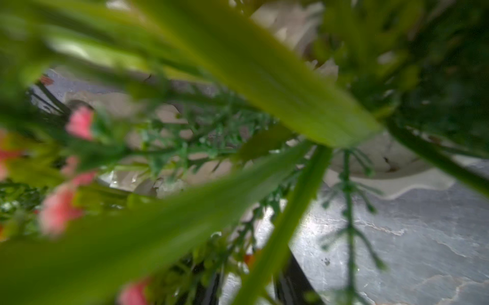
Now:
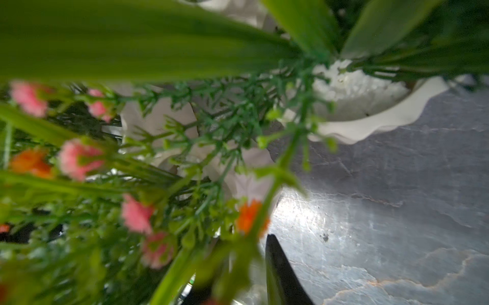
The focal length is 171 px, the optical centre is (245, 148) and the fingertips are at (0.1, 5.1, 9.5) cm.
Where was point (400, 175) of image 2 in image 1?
[403, 205]
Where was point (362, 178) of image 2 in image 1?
[365, 206]
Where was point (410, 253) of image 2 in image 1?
[408, 279]
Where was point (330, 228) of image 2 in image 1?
[332, 253]
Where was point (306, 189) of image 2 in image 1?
[309, 213]
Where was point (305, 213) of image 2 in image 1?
[307, 237]
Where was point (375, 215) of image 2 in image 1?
[376, 242]
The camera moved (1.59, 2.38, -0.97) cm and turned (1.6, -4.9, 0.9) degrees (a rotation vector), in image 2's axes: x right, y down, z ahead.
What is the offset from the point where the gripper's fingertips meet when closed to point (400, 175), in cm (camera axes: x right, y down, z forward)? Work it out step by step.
Match in image 1: (403, 205)
Lens distortion: small
Corrected for the turn = (403, 205) rotated by (-1.6, 4.9, -0.9) degrees = (435, 213)
Parallax in y = 213 − 175 = 38 px
Pixels from centre = 213 − 148 = 65 px
Depth = (focal length × move down − pixels from centre × move ahead) / parallax = (171 × 2.38 − 65 × (-0.97)) / 38 = (406.98 − (-63.05)) / 38 = 470.03 / 38 = 12.4 cm
Right of the camera = (x − centre x) × depth / focal length = (400 − 245) × 12.4 / 171 = 11.2 cm
Down from the camera = (y − centre y) × depth / focal length = (175 − 148) × 12.4 / 171 = 2.0 cm
From the fingertips = (right, down, depth) − fingertips = (11.2, 2.0, 12.4) − (0.1, 5.1, 9.5) = (11.1, -3.1, 2.9) cm
Is that point where the fingertips would close? no
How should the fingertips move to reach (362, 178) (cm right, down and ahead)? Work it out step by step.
Match in image 1: (365, 206)
Lens distortion: small
Corrected for the turn = (365, 206) rotated by (-1.6, 4.9, -0.9) degrees = (391, 213)
Parallax in y = 213 − 178 = 35 px
Pixels from centre = 213 − 148 = 65 px
Depth = (focal length × move down − pixels from centre × move ahead) / parallax = (171 × 2.38 − 65 × (-0.97)) / 35 = (406.98 − (-63.05)) / 35 = 470.03 / 35 = 13.4 cm
Right of the camera ≈ 9.1 cm
Down from the camera ≈ 2.2 cm
From the fingertips = (right, down, depth) − fingertips = (9.1, 2.2, 13.4) − (0.1, 5.1, 9.5) = (9.0, -2.9, 3.9) cm
Is that point where the fingertips would close? no
